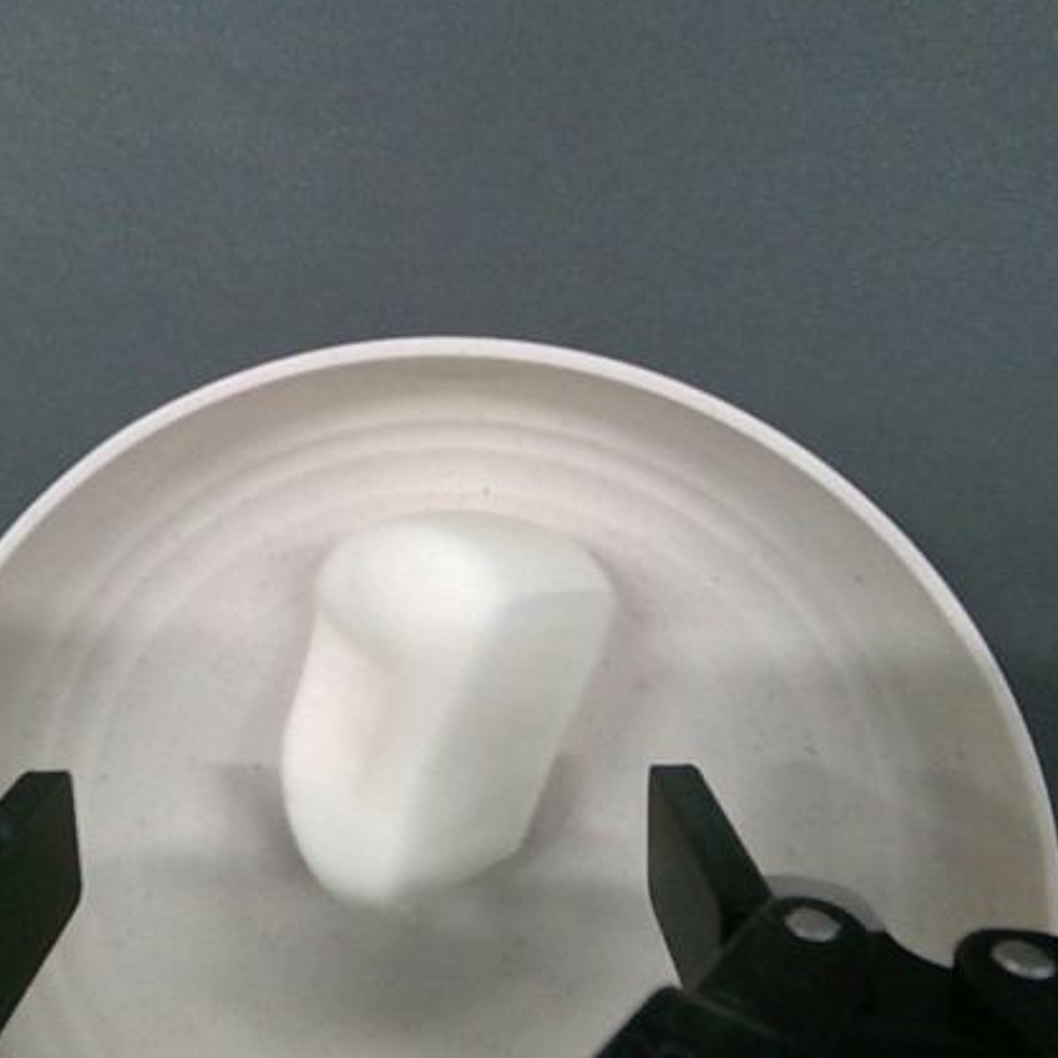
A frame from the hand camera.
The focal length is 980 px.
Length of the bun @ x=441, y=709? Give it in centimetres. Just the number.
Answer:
7.2
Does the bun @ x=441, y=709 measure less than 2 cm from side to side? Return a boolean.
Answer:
False
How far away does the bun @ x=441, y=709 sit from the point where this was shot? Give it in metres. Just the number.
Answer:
0.173
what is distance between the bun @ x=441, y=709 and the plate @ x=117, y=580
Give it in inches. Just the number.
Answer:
2.5
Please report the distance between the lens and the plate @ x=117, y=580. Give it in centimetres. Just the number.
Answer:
17.9
